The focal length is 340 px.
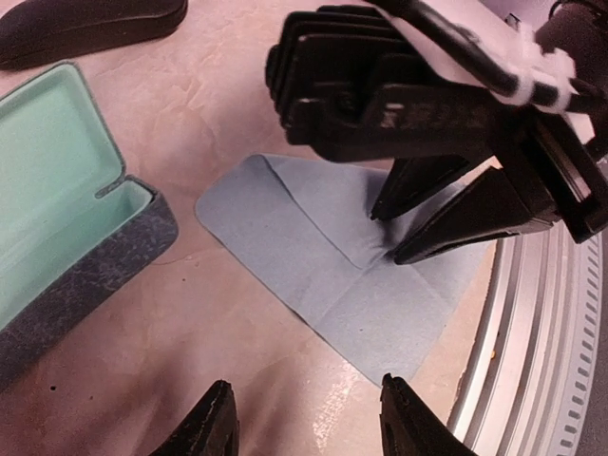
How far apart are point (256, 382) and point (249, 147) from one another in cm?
12.0

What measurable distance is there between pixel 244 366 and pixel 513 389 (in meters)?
0.158

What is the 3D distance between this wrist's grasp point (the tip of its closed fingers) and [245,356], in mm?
52

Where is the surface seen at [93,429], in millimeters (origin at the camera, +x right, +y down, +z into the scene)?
(-93, 88, 108)

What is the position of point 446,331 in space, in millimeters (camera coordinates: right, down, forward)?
(76, 55, 165)

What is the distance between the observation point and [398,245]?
0.576ft

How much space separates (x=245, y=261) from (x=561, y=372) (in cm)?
22.1

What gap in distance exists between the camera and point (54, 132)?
123mm

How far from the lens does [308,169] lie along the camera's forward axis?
18.1cm

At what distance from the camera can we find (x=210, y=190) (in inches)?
6.44

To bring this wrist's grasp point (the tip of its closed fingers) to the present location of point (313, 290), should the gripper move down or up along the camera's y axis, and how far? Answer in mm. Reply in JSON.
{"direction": "up", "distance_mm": 22}

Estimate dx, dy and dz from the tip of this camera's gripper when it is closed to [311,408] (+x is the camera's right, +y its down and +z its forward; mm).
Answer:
(1, 29, 42)

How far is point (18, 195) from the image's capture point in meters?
0.119

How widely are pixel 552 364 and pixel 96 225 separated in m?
0.279

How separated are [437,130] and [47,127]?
0.160 metres

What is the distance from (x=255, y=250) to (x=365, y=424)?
99mm

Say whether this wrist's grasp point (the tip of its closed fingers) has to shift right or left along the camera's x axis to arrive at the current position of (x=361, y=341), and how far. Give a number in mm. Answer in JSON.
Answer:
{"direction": "right", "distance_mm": 26}

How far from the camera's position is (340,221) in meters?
0.174

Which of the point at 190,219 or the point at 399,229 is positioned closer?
the point at 190,219

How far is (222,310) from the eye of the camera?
14.4 centimetres

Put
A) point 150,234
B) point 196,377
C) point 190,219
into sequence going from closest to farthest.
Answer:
1. point 150,234
2. point 196,377
3. point 190,219

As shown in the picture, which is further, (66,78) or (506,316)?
(506,316)

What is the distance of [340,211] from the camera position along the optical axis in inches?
6.94

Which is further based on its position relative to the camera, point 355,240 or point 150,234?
point 355,240

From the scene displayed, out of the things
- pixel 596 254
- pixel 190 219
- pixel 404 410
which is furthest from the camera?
pixel 596 254

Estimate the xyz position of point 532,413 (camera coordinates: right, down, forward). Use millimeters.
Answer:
(143, 116, 154)

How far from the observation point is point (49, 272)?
4.72 inches
